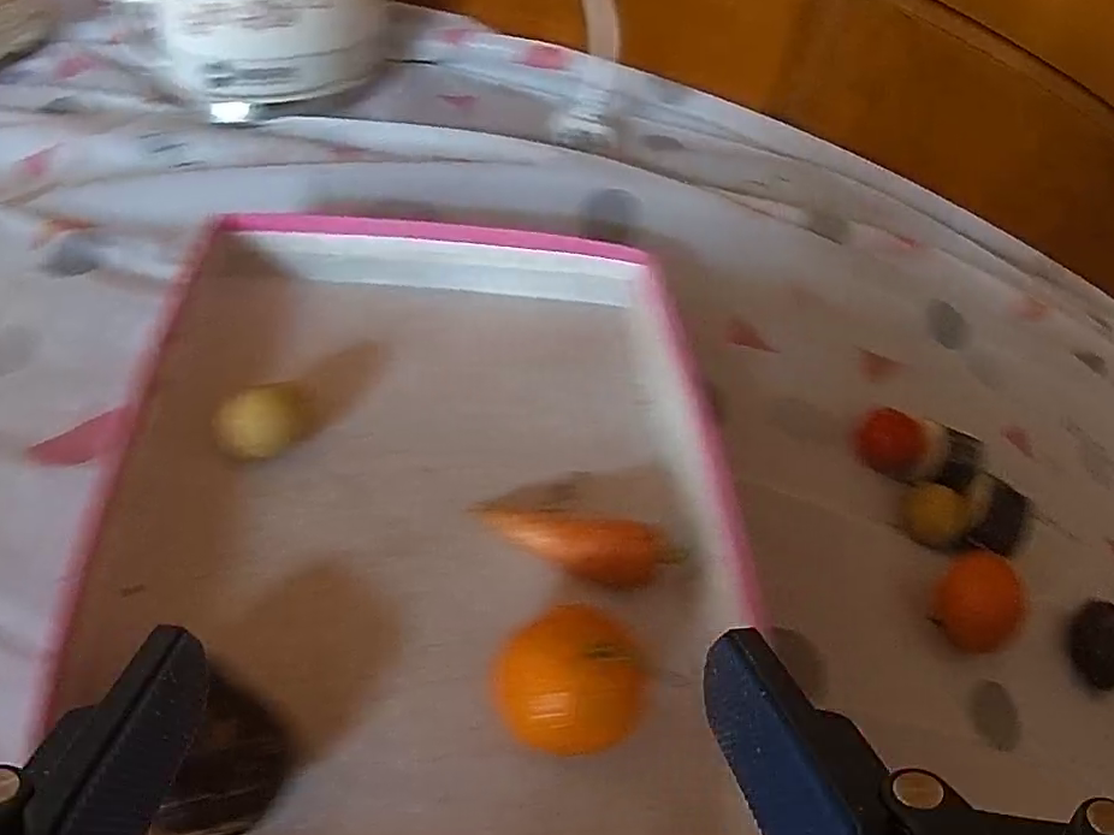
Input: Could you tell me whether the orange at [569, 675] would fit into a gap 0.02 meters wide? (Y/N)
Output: N.
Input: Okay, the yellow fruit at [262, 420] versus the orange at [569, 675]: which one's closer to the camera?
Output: The orange.
